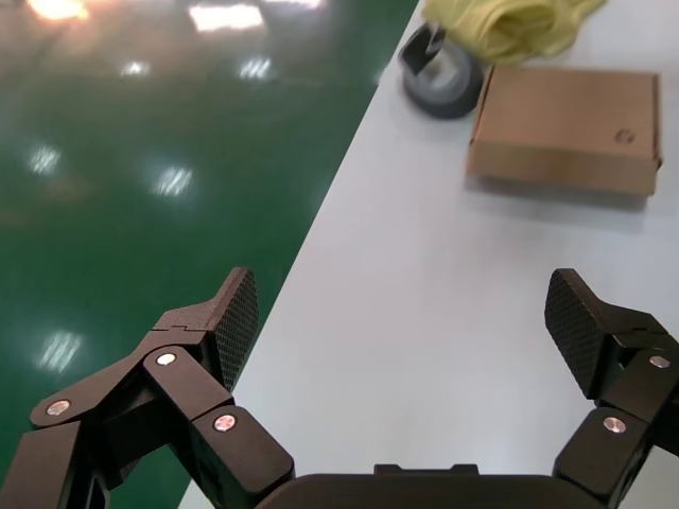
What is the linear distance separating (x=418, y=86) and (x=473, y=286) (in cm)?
29.5

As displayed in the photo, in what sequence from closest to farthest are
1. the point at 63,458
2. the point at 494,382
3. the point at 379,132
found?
the point at 63,458
the point at 494,382
the point at 379,132

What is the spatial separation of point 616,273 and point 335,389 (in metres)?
0.34

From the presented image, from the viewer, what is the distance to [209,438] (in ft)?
0.28

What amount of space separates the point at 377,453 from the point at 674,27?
728mm

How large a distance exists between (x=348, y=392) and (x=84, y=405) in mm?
421

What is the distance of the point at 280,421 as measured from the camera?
0.50 metres

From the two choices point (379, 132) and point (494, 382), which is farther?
point (379, 132)

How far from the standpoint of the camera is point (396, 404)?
18.95 inches

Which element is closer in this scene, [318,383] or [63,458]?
[63,458]

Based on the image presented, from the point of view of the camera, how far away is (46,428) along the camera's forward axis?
3.55 inches

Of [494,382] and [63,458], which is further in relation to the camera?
[494,382]

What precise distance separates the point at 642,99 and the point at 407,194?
0.29 meters

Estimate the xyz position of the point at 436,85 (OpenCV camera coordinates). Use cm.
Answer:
(13.4, -23.3, 62.8)

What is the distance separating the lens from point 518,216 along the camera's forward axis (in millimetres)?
556

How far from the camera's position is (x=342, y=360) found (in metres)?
0.52

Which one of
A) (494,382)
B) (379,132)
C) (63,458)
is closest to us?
(63,458)

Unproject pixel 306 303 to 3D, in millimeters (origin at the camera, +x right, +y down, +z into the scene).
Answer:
(-38, 59, 555)

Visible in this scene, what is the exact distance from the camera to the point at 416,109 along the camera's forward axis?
0.66 metres

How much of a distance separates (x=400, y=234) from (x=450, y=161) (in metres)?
0.13

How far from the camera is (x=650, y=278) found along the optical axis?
487 mm

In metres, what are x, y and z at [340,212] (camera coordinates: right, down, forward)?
(0.002, -0.054, 0.603)

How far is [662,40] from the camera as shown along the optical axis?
2.079 feet
